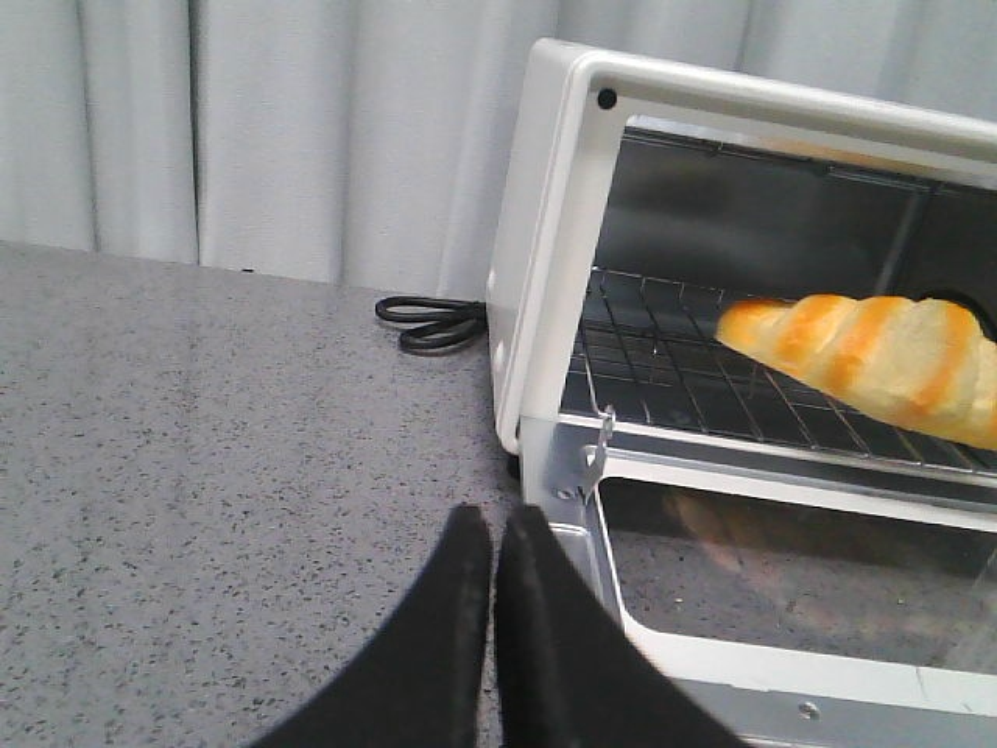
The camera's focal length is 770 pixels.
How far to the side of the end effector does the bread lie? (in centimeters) Right 17.5 centimetres
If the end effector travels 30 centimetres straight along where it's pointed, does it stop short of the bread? No
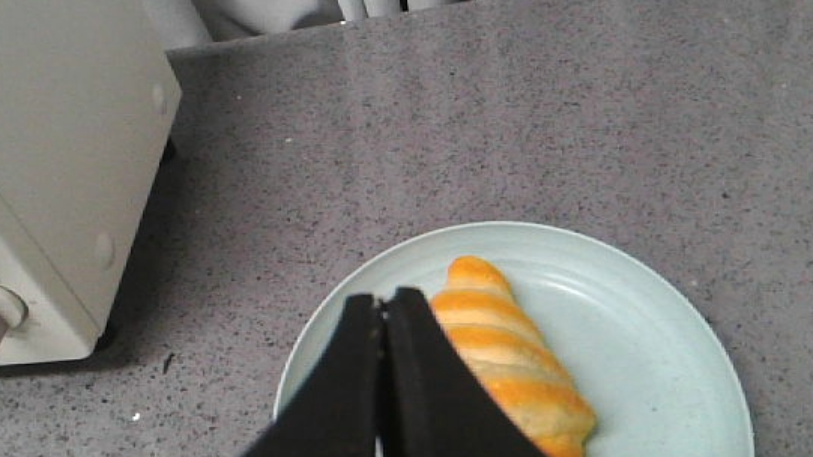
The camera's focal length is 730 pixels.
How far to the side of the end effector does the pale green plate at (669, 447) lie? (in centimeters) Right 11.7 centimetres
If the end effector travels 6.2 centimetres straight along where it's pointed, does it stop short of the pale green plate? Yes
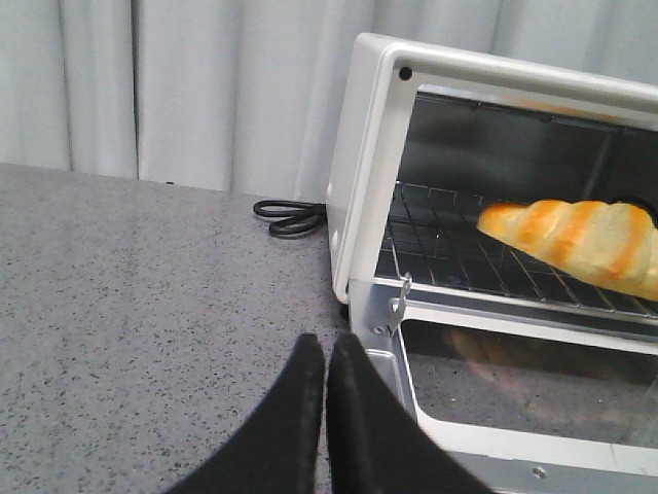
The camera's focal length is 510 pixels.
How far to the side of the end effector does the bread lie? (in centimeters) Right 17.7 centimetres
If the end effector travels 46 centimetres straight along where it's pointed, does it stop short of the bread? No
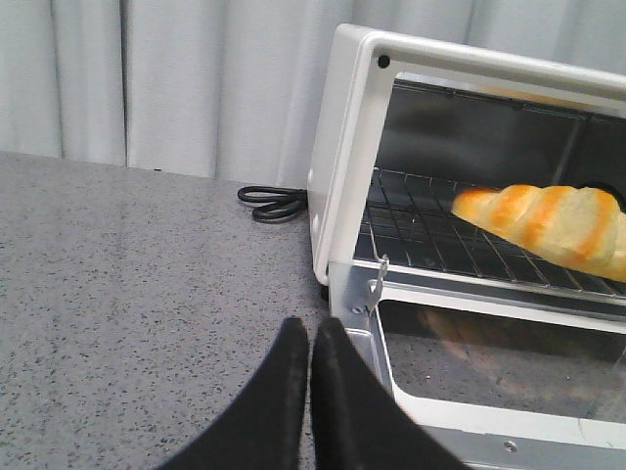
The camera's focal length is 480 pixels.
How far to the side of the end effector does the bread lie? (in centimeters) Right 17.6 centimetres
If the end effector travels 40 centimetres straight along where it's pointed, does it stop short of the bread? No
